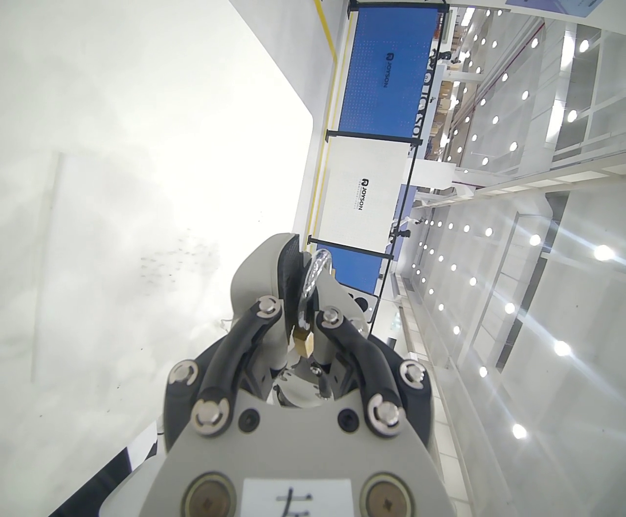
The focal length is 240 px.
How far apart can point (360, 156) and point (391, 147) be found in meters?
0.386

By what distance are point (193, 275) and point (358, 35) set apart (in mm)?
3587

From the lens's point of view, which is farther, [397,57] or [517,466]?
[517,466]

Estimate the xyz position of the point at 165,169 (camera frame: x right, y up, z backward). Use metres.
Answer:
(-0.156, 0.099, -0.255)

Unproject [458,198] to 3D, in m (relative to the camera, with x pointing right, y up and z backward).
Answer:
(3.685, 1.442, -5.546)

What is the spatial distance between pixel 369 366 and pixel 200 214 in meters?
0.318

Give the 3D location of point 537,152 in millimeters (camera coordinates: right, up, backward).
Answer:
(3972, 1802, -3720)

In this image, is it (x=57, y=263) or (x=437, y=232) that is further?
(x=437, y=232)

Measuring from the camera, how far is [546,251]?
12.344ft

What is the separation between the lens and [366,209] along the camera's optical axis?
9.933 ft

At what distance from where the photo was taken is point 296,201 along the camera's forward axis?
68.2 cm

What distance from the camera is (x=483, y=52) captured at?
4.731m

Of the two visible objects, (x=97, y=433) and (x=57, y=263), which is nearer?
(x=57, y=263)

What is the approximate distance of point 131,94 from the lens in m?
0.200

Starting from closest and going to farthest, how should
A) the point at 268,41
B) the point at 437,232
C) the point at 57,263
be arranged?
the point at 57,263
the point at 268,41
the point at 437,232

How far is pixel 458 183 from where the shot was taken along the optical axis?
201.32 inches

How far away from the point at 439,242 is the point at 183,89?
7.344 metres

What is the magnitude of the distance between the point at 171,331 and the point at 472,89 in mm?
7847

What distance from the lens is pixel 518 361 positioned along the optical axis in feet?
12.683

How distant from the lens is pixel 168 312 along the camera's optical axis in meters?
0.317

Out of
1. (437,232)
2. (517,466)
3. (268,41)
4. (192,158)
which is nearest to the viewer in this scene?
(192,158)

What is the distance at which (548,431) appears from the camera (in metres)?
3.057
